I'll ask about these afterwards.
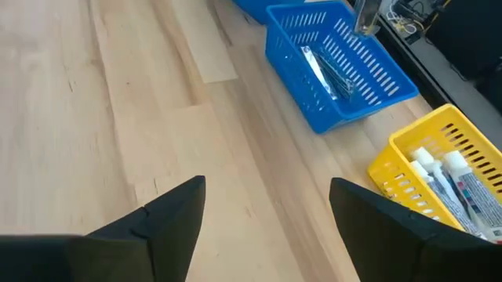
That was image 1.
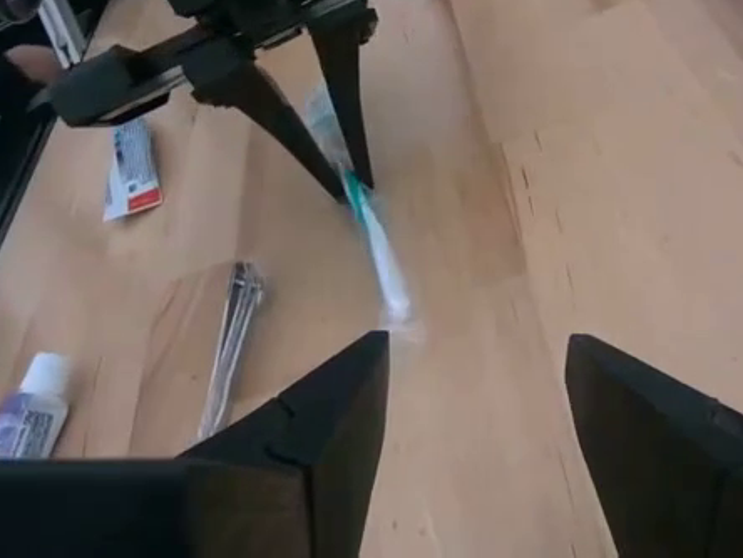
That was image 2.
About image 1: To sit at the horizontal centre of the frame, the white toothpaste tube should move left.
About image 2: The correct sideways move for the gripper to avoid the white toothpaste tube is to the right.
